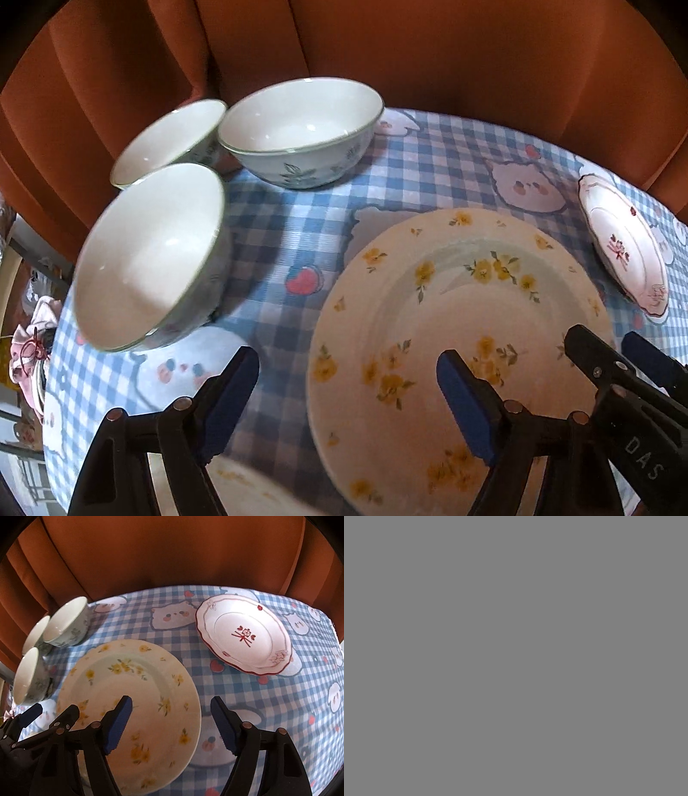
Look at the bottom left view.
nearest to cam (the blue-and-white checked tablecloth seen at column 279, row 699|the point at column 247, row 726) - the point at column 247, row 726
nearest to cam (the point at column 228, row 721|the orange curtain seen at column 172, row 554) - the point at column 228, row 721
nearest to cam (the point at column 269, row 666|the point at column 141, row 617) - the point at column 269, row 666
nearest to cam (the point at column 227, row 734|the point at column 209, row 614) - the point at column 227, row 734
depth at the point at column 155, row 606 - 269 mm
